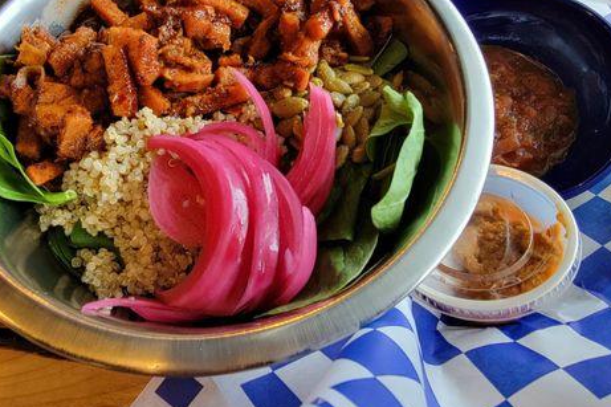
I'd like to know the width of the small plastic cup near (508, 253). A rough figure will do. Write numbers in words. Seven centimetres.
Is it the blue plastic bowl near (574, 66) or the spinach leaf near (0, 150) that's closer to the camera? The spinach leaf.
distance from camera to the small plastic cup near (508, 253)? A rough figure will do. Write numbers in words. Forty-six centimetres.
